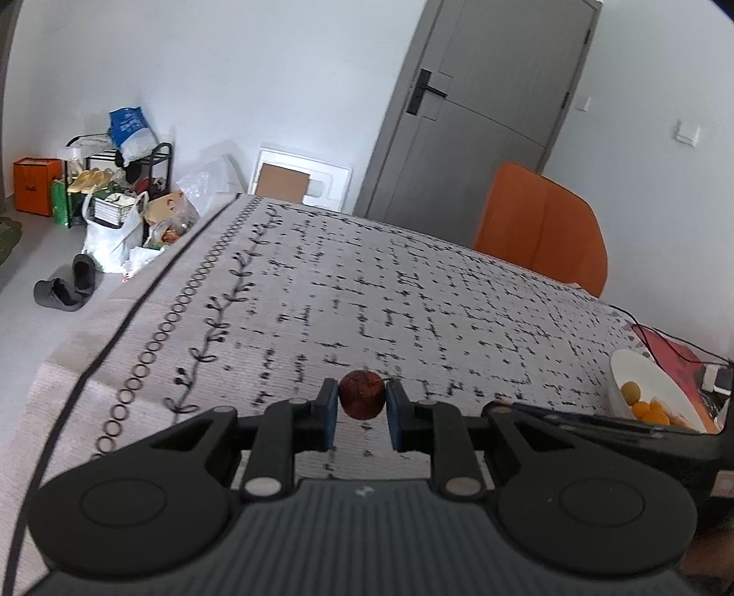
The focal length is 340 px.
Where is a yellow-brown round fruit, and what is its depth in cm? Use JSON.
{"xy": [631, 389], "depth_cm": 28.2}
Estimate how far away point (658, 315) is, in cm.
80.8
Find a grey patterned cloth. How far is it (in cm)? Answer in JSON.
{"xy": [274, 299], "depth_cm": 26.8}
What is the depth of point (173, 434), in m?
0.075
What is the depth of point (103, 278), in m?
1.216
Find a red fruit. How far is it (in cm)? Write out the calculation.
Pixel: (363, 388)
Opposite edges: (362, 370), (362, 420)
Size in the image = 420 - 370 = 50 px
Actual size: about 2.0 cm
Depth = focal length * actual size / size in the image = 340 * 2.0 / 50 = 13.6 cm
